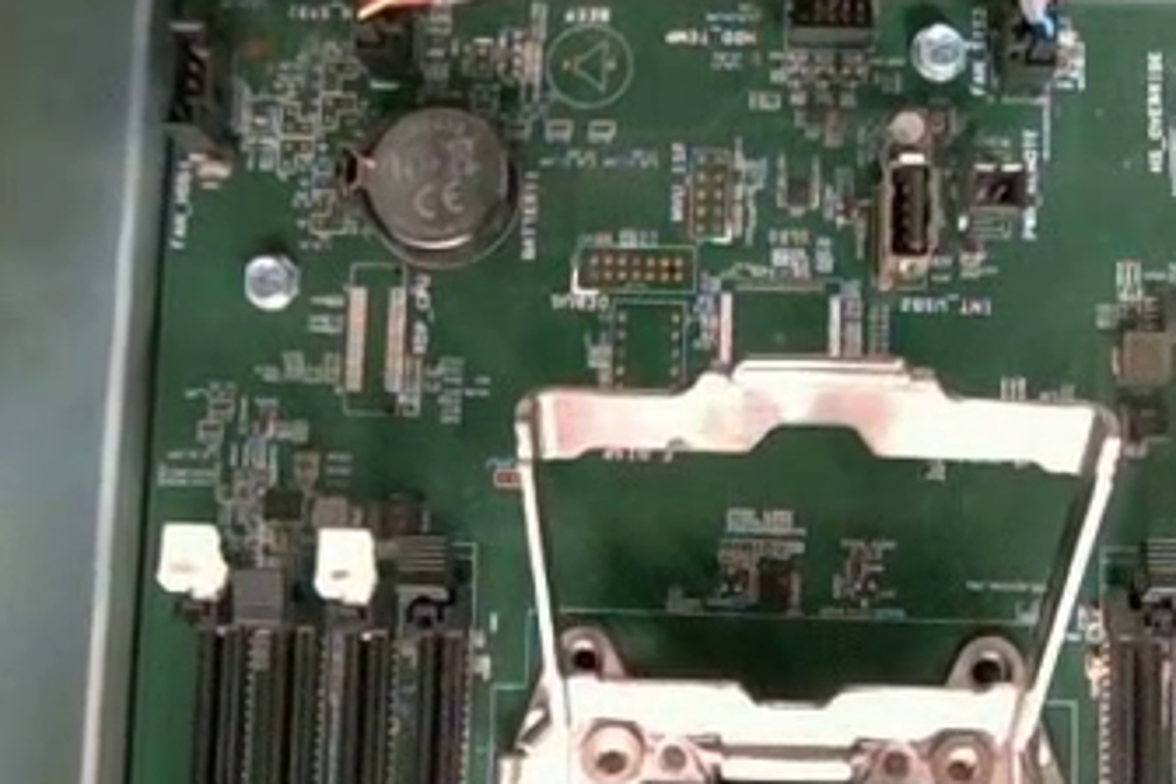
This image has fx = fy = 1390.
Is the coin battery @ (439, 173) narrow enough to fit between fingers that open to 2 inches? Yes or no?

yes

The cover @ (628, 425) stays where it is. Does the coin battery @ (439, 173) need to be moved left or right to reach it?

right

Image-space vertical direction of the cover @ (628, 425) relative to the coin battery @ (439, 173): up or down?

down

